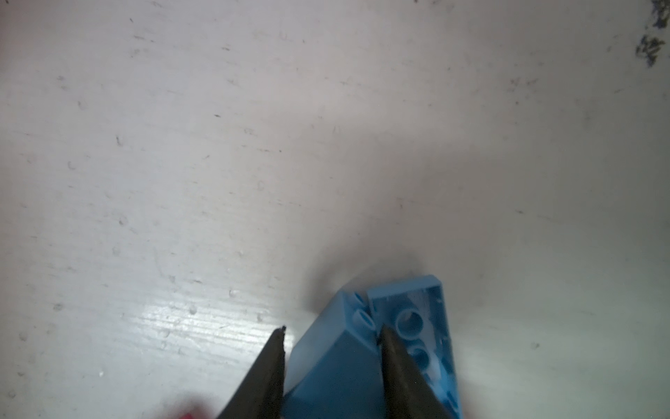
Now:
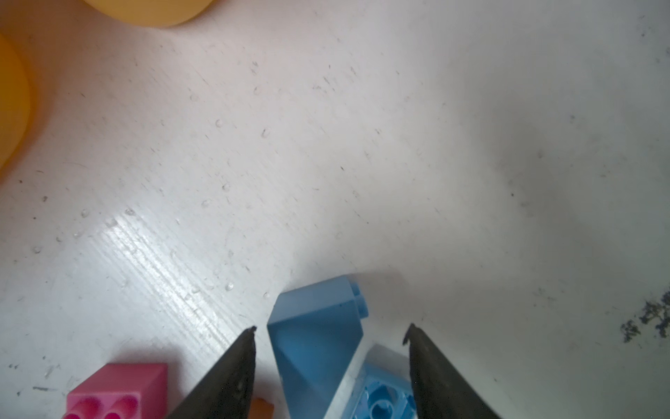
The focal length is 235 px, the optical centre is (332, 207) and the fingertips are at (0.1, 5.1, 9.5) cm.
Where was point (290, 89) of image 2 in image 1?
[111, 76]
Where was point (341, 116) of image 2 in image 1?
[179, 62]
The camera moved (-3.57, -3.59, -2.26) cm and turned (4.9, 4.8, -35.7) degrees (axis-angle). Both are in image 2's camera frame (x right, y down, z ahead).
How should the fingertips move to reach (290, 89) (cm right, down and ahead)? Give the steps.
Match in image 1: (111, 76)
Lens distortion: small
Without the rotation = (111, 76) rotated by (-4.9, -4.8, 35.7) degrees = (205, -15)
Shift in y = -15 - 89 = -104 px
Pixels from centre = -15 - 207 = -222 px
Depth = (focal length * move down - pixels from centre * move ahead) / shift = (235 * (-3.59) - (-222) * (-2.26)) / (-104) = (-843.65 - 501.72) / (-104) = -1345.37 / (-104) = 12.9 cm
Right of the camera ~ -2.3 cm
Down from the camera ~ -6.0 cm
From the fingertips = (right, down, depth) - fingertips = (-2.3, -6.0, 12.9) - (0.1, 5.1, 9.5) = (-2.4, -11.1, 3.4) cm
If I closed now, would that point be between the fingertips? no
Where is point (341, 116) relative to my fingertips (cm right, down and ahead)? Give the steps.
Match in image 1: (179, 62)
Lens distortion: small
Without the rotation = (179, 62) rotated by (-4.9, -4.8, 35.7) degrees = (269, 17)
Shift in y = 17 - 116 = -99 px
Pixels from centre = 17 - 207 = -190 px
Depth = (focal length * move down - pixels from centre * move ahead) / shift = (235 * (-3.59) - (-190) * (-2.26)) / (-99) = (-843.65 - 429.4) / (-99) = -1273.05 / (-99) = 12.9 cm
Right of the camera ~ 0.5 cm
Down from the camera ~ -4.6 cm
From the fingertips = (right, down, depth) - fingertips = (0.5, -4.6, 12.9) - (0.1, 5.1, 9.5) = (0.4, -9.7, 3.4) cm
If I closed now, would that point be between the fingertips? no
